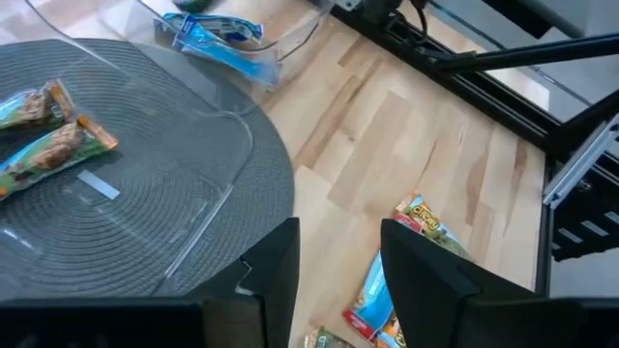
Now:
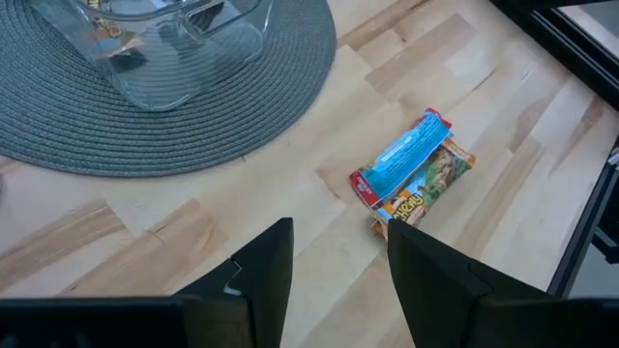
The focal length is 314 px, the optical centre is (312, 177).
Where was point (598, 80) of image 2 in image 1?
[517, 125]
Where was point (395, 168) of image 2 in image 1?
[381, 299]
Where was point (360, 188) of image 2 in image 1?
[355, 324]
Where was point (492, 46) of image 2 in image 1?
[428, 117]
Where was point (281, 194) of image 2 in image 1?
out of view
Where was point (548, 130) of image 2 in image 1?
[492, 188]
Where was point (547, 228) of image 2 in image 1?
hidden
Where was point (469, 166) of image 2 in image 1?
hidden
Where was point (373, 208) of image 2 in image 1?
[372, 340]
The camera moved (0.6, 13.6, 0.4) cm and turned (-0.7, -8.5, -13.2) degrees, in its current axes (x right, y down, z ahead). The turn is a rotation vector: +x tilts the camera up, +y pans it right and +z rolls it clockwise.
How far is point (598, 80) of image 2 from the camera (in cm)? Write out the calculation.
In image 1: (517, 125)
Lens distortion: small
With the camera's turn undone = (517, 125) rotated by (0.7, 8.5, 13.2) degrees = (599, 174)
Disparity in y = 174 − 80 = 94 px
Pixels from centre = 174 − 177 = -3 px
Depth = (focal length × move down − pixels from centre × move ahead) / disparity = (314 × 13.6 − (-3) × 0.4) / 94 = (4270.4 − (-1.2)) / 94 = 4271.6 / 94 = 45.4 cm
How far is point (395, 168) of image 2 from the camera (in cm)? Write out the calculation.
In image 1: (381, 299)
Lens distortion: small
With the camera's turn undone = (381, 299) rotated by (0.7, 8.5, 13.2) degrees = (400, 318)
Disparity in y = 318 − 168 = 150 px
Pixels from centre = 318 − 177 = 141 px
Depth = (focal length × move down − pixels from centre × move ahead) / disparity = (314 × 13.6 − 141 × 0.4) / 150 = (4270.4 − 56.4) / 150 = 4214 / 150 = 28.1 cm
